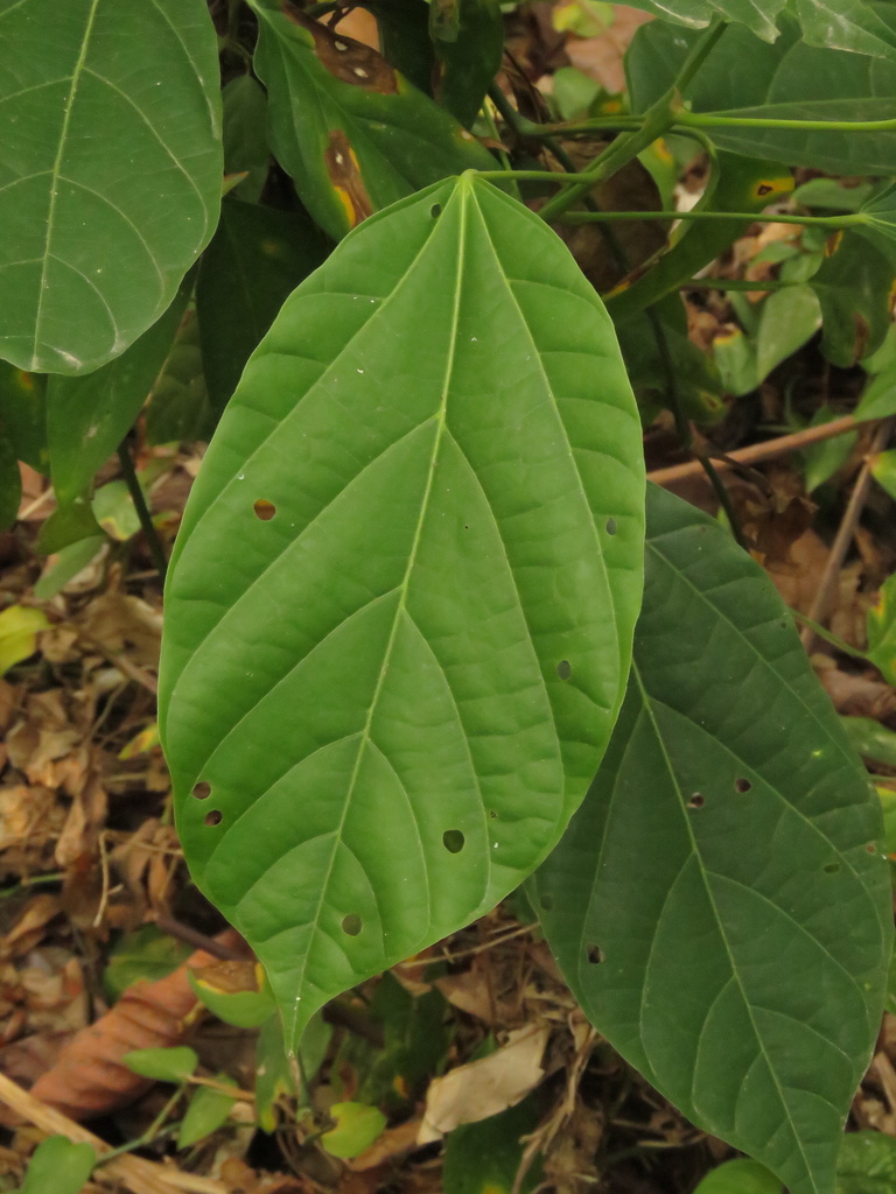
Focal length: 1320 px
Please compute the straight-line distance between the green vine stem @ (x=639, y=135) and the leaf midrib @ (x=403, y=591).

Looks like 10.2 cm.

Work out how far the green vine stem @ (x=639, y=135) is from the camera's viewpoint.

Maybe 24.9 cm.

How far does the point at (x=698, y=978) sit from the point at (x=510, y=720)?

Around 8.9 cm, point to point.

Which is the far one, the point at (x=510, y=720) or the point at (x=698, y=978)?

Looks like the point at (x=698, y=978).

If you measured straight from the point at (x=39, y=83) to the point at (x=607, y=637) with a ruler, what would you get?

14.2 cm or so.

camera to the leaf midrib @ (x=403, y=591) distance pls

I'd say 21.5 cm.

How far is the point at (x=39, y=83) from where the picture was taken?

It's roughly 23.7 cm from the lens.

How far away from the viewer does the point at (x=607, y=637) sit?

Around 21.3 cm.

